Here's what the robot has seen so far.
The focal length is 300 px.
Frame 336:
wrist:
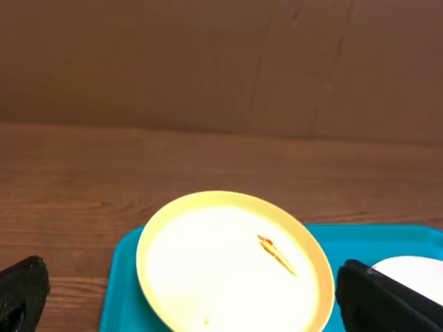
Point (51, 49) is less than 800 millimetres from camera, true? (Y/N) Y
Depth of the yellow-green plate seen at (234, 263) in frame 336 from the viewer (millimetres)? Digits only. 311
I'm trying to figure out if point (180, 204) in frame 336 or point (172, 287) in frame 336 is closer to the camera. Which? point (172, 287) in frame 336
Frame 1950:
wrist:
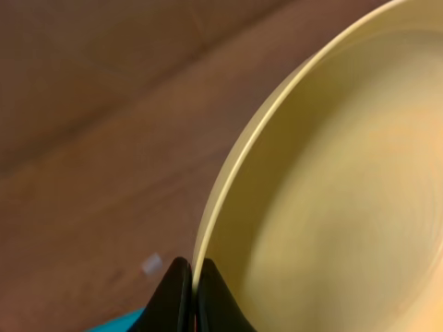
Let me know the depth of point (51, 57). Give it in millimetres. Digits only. 352
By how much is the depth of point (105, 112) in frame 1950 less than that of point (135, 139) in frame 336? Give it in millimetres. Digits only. 89
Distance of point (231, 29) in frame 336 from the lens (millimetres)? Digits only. 525
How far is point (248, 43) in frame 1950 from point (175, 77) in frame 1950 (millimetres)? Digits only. 113
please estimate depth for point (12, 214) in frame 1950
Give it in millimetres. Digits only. 464
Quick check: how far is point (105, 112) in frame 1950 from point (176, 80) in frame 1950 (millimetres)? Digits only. 130
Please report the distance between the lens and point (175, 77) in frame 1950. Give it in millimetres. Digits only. 435
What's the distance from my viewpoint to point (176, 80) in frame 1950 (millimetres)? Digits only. 431
